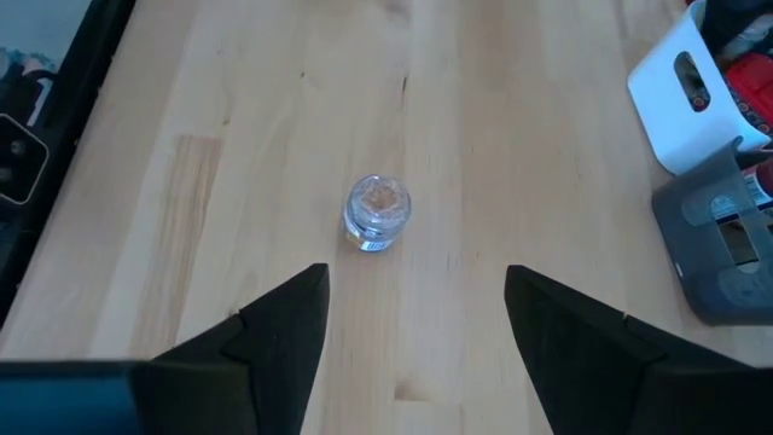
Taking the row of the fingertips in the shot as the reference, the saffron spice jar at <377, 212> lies above it.
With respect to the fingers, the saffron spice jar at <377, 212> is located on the left.
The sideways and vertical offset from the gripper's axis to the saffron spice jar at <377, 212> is 0.015 m to the left and 0.026 m down.
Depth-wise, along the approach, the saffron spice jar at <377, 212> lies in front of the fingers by 0.128 m.
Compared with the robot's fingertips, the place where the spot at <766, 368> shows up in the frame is lower.
